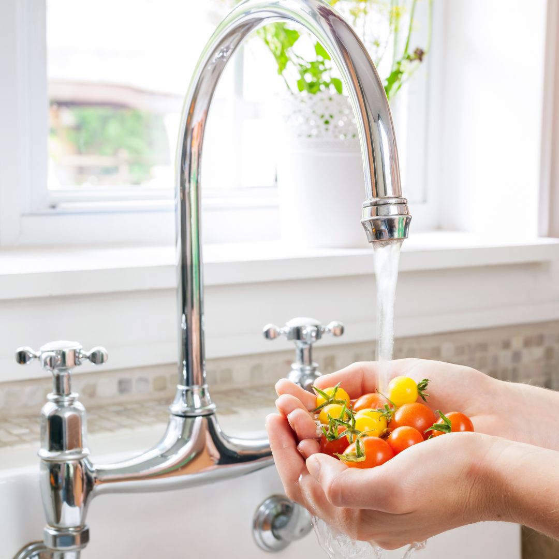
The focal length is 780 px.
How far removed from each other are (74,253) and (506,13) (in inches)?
33.4

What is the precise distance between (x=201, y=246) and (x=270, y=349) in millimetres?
342

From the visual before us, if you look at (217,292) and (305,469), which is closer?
(305,469)

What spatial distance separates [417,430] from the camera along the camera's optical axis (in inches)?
29.0

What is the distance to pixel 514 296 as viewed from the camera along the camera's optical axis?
1302mm

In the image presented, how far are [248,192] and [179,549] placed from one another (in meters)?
0.69

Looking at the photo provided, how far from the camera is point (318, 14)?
56 cm

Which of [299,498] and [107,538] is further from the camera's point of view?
[107,538]

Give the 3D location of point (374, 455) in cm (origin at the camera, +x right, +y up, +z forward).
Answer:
(8, -15, 67)

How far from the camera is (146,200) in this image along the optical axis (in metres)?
1.31

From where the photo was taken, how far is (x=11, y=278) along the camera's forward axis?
89 cm

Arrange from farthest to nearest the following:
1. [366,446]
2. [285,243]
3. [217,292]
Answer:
1. [285,243]
2. [217,292]
3. [366,446]

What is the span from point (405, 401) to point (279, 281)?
350 mm

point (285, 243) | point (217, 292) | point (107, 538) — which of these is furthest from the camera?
point (285, 243)

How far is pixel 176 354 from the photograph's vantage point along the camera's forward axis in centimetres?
105

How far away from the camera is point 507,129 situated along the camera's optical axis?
4.52ft

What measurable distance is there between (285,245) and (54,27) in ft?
1.64

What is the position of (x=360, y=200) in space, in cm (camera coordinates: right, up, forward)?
(13, 12, 121)

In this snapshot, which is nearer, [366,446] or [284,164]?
[366,446]

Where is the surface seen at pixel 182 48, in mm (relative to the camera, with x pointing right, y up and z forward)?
(-165, 394, 1328)

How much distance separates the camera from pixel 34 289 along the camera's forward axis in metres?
0.91

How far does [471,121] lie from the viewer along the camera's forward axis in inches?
57.6

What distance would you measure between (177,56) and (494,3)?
571 millimetres
